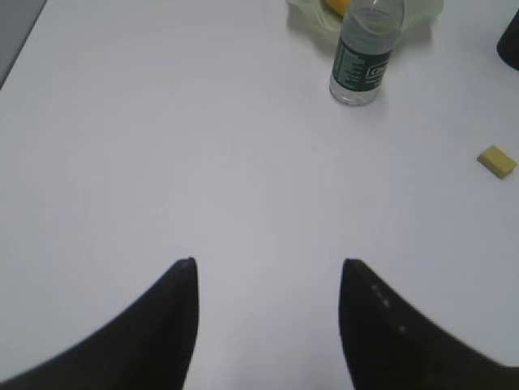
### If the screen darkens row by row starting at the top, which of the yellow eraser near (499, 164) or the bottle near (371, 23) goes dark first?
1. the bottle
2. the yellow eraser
1

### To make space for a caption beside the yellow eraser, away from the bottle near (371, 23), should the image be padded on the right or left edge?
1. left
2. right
2

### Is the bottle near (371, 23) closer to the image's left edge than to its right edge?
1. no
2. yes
1

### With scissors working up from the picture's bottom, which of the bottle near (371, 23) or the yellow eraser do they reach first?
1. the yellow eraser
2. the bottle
1

